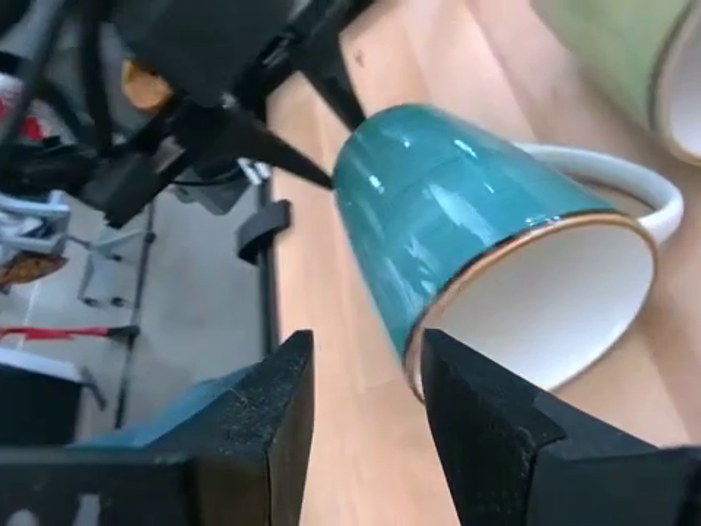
> Camera distance of the teal mug at (478, 219)?
Approx. 5.4 inches
> what depth is pixel (438, 103) at
Approx. 12.1 inches
> Work out how far pixel (520, 205) is from the camera's viewpoint.
Approx. 5.3 inches
> camera to pixel (298, 21) distance pls
Approx. 8.1 inches
> How far is pixel (415, 133) from where the picture was taken?
Approx. 7.1 inches
> closer to camera: pixel (213, 354) or pixel (152, 126)?
Pixel (152, 126)
